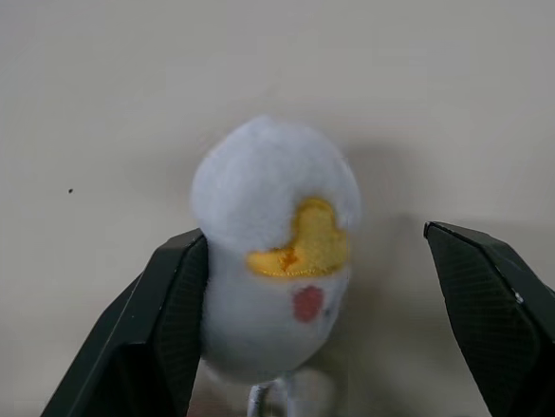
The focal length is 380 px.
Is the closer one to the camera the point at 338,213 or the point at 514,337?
the point at 514,337

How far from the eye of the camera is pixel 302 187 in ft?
0.28

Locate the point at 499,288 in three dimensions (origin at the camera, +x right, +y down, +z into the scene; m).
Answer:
(0.042, 0.015, 0.069)

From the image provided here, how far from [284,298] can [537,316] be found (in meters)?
0.05

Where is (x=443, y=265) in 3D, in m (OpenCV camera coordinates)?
(0.041, 0.014, 0.091)

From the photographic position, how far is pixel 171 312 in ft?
0.22

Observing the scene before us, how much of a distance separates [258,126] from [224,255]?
0.103 feet

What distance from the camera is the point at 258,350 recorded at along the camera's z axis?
0.269ft

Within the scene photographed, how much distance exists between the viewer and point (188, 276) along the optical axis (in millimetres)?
75

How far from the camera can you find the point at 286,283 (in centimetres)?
8.0

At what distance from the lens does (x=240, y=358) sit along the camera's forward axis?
0.08 m

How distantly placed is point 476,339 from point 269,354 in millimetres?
44

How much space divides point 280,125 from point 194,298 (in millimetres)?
44

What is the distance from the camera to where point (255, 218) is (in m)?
0.08

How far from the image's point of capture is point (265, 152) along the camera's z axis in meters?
0.08

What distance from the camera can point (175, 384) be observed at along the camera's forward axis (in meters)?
0.07

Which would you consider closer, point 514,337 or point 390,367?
point 514,337

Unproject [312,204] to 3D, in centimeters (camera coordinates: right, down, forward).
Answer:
(0.8, -0.1, 8.5)
